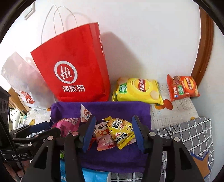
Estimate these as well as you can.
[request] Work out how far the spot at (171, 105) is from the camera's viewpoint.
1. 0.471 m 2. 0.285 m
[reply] 2
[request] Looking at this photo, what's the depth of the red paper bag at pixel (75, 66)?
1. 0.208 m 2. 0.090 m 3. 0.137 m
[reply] 1
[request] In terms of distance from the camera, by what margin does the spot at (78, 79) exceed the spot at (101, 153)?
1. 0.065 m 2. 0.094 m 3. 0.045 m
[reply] 3
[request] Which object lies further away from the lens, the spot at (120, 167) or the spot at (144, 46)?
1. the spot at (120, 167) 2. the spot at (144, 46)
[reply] 2
